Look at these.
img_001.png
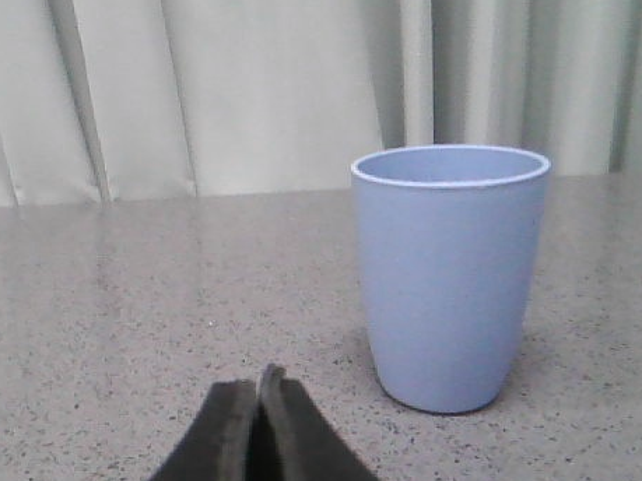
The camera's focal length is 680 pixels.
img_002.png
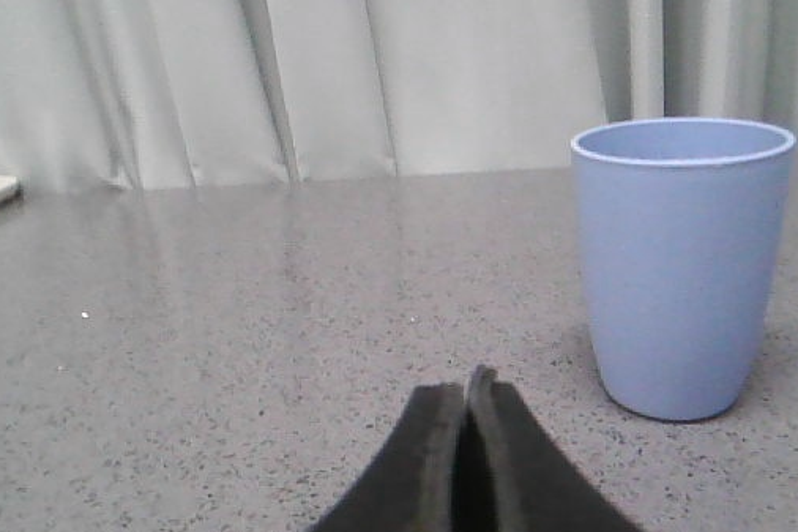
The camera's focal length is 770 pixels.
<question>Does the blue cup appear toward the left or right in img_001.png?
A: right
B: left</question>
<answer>A</answer>
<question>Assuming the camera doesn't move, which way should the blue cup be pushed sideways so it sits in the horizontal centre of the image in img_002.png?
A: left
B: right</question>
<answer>A</answer>
